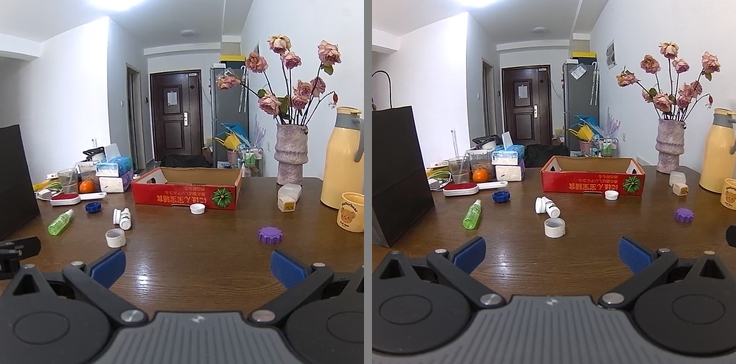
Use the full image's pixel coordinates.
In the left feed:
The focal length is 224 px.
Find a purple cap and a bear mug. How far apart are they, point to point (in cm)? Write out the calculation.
Purple cap: pixel (270, 234), depth: about 46.5 cm
Bear mug: pixel (356, 212), depth: about 45.4 cm
Difference in the image plane: about 23.8 cm
Depth difference = 46.5 - 45.4 = 1.1 cm
Distance = sqrt(difference in the image plane^2 + depth difference^2) = sqrt(23.8^2 + 1.1^2) = 23.8 cm
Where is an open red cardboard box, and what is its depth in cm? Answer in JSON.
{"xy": [185, 196], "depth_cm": 66.0}
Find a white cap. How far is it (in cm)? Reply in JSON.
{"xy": [197, 208], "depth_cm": 62.4}
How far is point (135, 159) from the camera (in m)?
4.211
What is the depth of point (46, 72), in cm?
253.6
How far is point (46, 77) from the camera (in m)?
2.567
